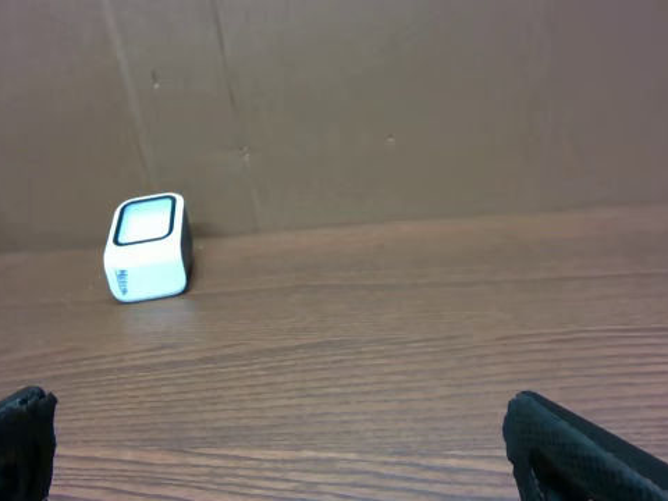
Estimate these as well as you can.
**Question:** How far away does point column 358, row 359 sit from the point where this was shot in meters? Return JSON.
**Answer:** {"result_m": 0.385}

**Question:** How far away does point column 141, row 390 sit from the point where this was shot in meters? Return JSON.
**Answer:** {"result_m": 0.371}

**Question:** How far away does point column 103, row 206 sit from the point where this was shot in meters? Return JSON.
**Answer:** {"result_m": 0.649}

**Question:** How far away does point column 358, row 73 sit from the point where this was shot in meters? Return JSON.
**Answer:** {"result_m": 0.549}

